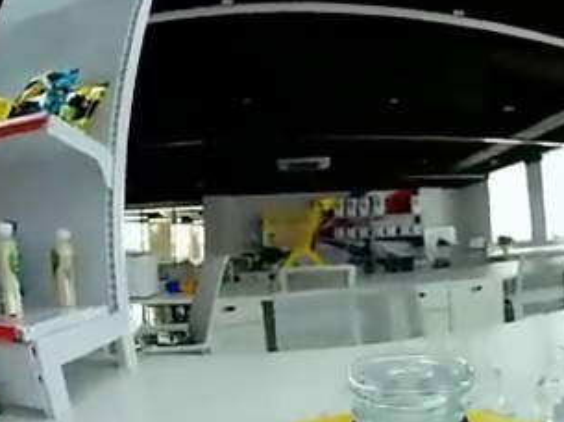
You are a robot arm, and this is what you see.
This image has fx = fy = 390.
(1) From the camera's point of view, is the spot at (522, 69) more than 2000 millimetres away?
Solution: yes
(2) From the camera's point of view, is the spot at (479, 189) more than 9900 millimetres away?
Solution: no
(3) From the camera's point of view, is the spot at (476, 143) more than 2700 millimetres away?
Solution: yes
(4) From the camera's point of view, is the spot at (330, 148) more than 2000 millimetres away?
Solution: yes
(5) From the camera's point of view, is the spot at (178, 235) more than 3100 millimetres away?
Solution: yes
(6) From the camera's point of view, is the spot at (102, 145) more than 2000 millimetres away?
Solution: no
